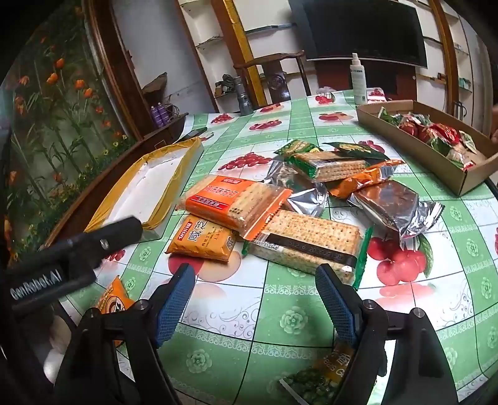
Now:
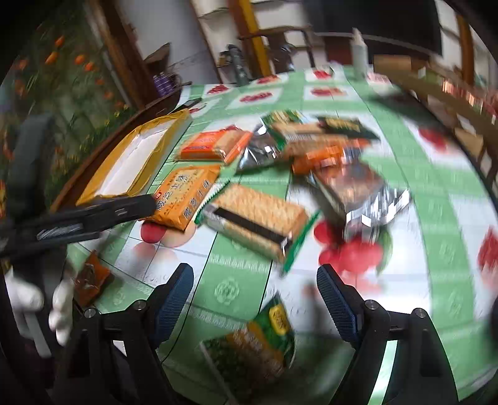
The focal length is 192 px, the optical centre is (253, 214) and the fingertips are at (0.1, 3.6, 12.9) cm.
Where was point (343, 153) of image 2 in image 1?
[380, 173]
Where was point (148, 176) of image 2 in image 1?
[169, 204]
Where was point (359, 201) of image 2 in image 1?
[405, 215]
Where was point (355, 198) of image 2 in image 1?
[401, 213]
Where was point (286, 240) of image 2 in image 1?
[350, 260]
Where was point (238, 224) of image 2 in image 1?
[298, 250]
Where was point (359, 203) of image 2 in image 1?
[405, 217]
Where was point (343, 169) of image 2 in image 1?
[381, 189]
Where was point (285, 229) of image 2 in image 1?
[347, 249]
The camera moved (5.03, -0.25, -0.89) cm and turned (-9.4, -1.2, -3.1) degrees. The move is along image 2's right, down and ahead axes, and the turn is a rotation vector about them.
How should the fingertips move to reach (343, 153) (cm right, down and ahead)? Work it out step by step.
Same point in image 1: (380, 173)
Lens distortion: too large to triangulate
Depth by eye ≈ 16.2 cm
Right of the camera ≈ 8.5 cm
Down from the camera ≈ -5.8 cm
Offset = (right, down, depth) − fingertips = (8.5, -5.8, 16.2) − (0.1, 3.6, 12.9) = (8.4, -9.4, 3.3) cm
Between the fingers? no
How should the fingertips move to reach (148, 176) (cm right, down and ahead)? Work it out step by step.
Same point in image 1: (169, 204)
Lens distortion: too large to triangulate
Depth by eye ≈ 27.0 cm
Right of the camera ≈ -16.9 cm
Down from the camera ≈ -6.1 cm
Offset = (right, down, depth) − fingertips = (-16.9, -6.1, 27.0) − (0.1, 3.6, 12.9) = (-17.0, -9.7, 14.1) cm
Between the fingers? no
